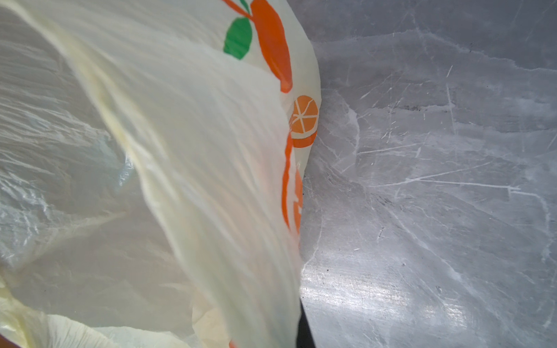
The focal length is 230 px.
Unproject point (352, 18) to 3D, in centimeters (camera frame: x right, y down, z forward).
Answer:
(9.2, -17.8, 28.4)

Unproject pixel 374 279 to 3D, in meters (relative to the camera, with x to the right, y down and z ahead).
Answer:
(0.118, 0.121, 0.279)

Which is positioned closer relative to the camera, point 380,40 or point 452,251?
point 452,251

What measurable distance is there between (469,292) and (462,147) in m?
0.146

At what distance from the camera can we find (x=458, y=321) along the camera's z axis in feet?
0.800

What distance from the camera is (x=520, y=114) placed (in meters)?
0.220

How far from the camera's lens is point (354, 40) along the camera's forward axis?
28.4cm

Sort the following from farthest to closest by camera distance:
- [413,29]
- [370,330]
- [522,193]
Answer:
[370,330]
[413,29]
[522,193]

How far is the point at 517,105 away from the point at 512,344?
0.226 meters

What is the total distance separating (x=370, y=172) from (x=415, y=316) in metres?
0.164

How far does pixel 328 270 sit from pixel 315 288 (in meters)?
0.031

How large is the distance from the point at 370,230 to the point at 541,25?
0.249 m

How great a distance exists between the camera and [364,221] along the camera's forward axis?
11.09 inches

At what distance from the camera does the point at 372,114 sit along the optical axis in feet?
0.905

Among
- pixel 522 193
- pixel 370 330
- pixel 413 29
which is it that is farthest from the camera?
pixel 370 330

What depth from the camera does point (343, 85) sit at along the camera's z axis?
289mm

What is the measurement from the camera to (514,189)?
222 mm

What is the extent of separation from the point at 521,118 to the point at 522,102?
0.015 metres

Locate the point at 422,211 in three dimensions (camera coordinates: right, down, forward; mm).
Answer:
(163, 39, 256)

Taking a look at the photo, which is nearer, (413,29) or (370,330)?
(413,29)

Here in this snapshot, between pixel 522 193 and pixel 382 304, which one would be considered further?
pixel 382 304

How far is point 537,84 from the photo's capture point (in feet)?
0.703

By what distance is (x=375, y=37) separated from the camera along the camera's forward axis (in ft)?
0.898
